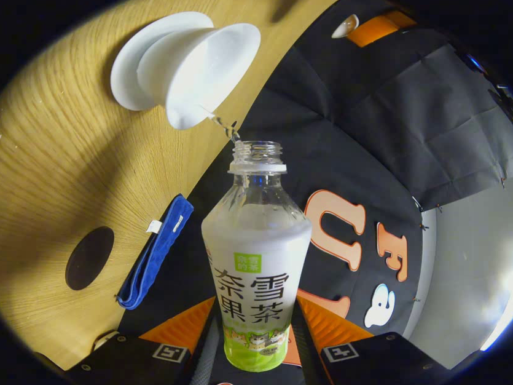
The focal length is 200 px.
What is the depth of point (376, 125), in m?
0.74
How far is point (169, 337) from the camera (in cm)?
7.6
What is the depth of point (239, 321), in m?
0.10
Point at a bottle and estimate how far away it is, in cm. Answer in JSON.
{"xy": [256, 227], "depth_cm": 8.3}
